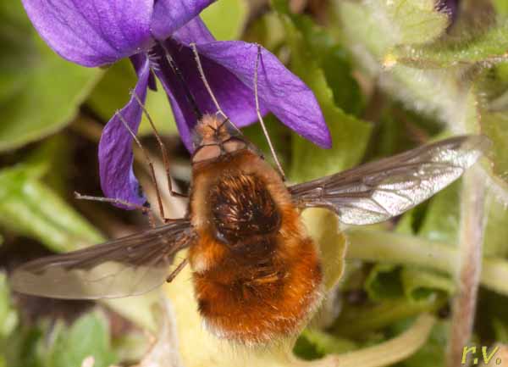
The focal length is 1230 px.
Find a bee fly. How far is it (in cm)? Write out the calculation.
Position in the image: (248, 232)
Edge pixels: (18, 290), (482, 151)
Apparent span = √((482 − 18)² + (290 − 151)²) = 484 px
Real span ≈ 2.5 cm
Distance from the camera = focal length × real span ÷ apparent span = 1230 × 2.5 ÷ 484 = 6.4 cm
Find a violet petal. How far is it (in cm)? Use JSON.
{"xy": [123, 148], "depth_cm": 6.8}
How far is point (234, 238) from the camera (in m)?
0.062
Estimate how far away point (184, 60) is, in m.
0.070
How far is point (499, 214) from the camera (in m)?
0.084
